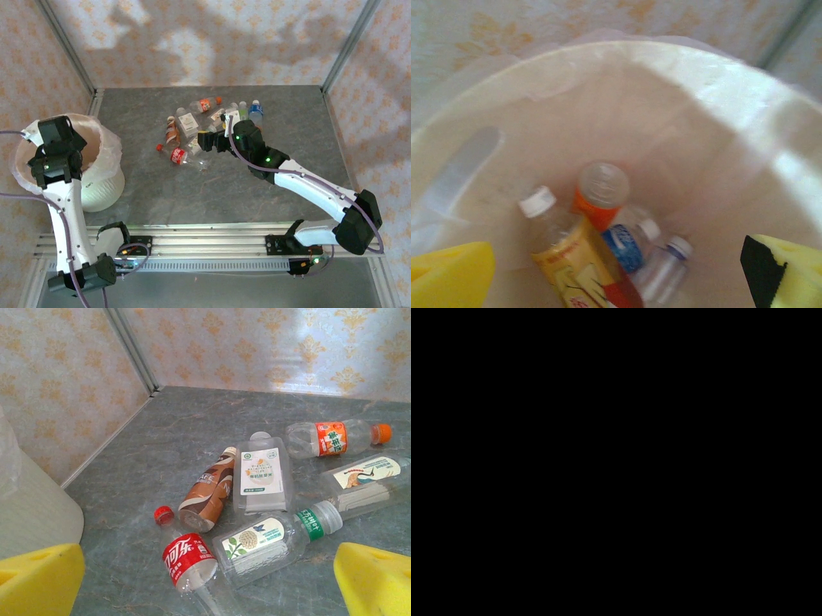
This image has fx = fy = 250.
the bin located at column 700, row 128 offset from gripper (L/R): 7 centimetres right.
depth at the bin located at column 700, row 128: 21 centimetres.
